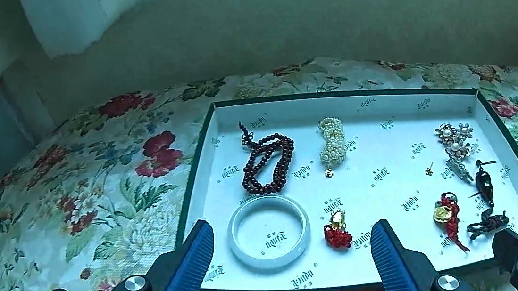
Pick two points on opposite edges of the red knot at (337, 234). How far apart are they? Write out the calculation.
Actual size ≈ 3.0 cm
Edge pixels: (331, 215), (342, 249)
Size in the image = √((342 - 331)² + (249 - 215)²) = 36 px
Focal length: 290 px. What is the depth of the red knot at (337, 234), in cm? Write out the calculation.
Distance = focal length × actual size / size in the image = 290 × 3.0 / 36 = 24.2 cm
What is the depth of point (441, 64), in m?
0.45
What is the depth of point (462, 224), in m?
0.23
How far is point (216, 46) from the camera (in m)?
0.47
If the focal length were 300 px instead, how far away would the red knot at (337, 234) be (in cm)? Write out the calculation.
Distance = focal length × actual size / size in the image = 300 × 3.0 / 36 = 25.0 cm
